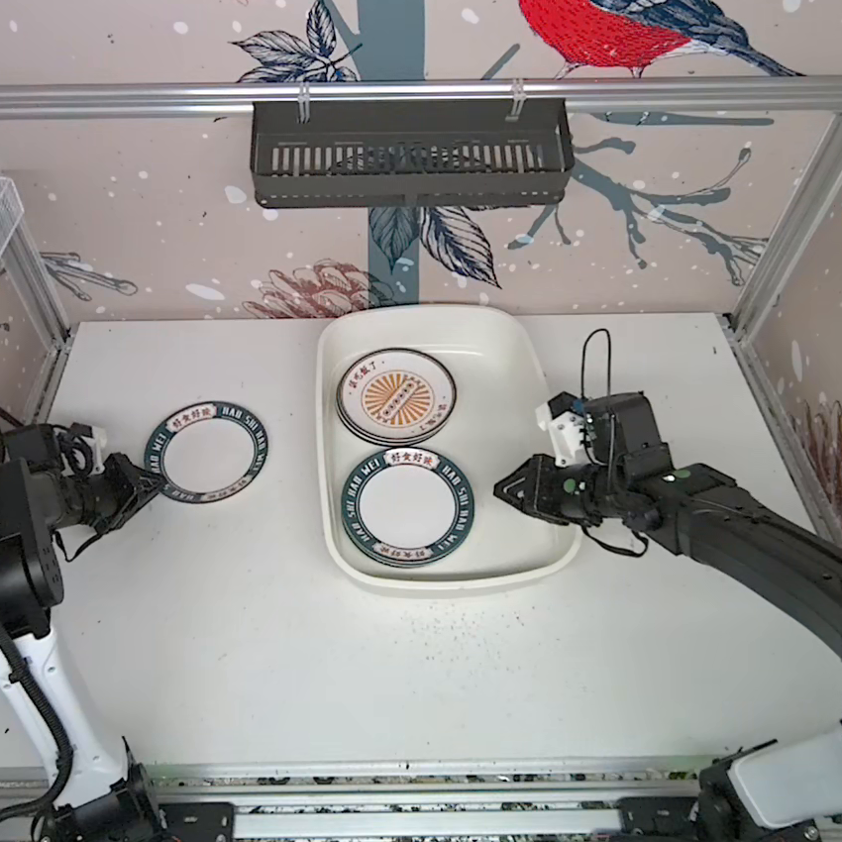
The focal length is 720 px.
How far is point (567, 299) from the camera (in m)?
1.245
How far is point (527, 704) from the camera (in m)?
0.857
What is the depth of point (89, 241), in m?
1.153
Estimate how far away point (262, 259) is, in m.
1.178
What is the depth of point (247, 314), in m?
1.270
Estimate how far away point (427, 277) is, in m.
1.216
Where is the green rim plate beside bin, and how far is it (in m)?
(410, 506), 0.983 m
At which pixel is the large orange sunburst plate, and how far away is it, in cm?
(390, 395), 110.6 cm
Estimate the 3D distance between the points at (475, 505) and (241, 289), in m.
0.552
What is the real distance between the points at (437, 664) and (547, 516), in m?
0.239
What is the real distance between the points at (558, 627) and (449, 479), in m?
0.236
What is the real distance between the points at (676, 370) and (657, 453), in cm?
53.1
